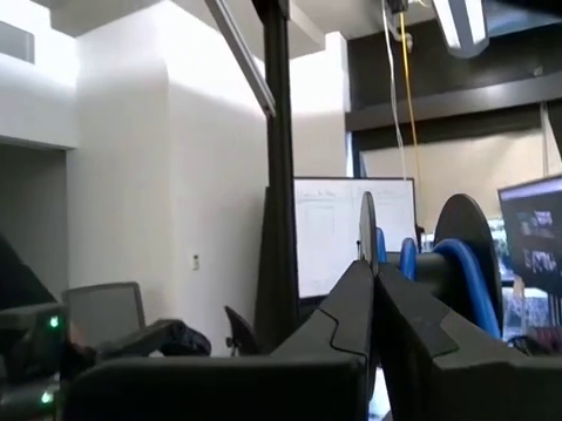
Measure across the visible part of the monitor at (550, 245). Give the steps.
True size ≈ 31.8 cm
Edges: (538, 181), (561, 297)
Apparent size = √((561 - 538)² + (297 - 181)²) = 118 px
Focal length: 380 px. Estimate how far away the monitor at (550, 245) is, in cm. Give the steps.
Distance = focal length × true size / apparent size = 380 × 31.8 / 118 = 102.4 cm
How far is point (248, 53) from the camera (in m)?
0.592
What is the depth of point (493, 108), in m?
3.155
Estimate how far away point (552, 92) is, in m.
2.967
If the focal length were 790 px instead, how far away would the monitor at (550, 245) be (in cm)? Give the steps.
Distance = focal length × true size / apparent size = 790 × 31.8 / 118 = 212.9 cm
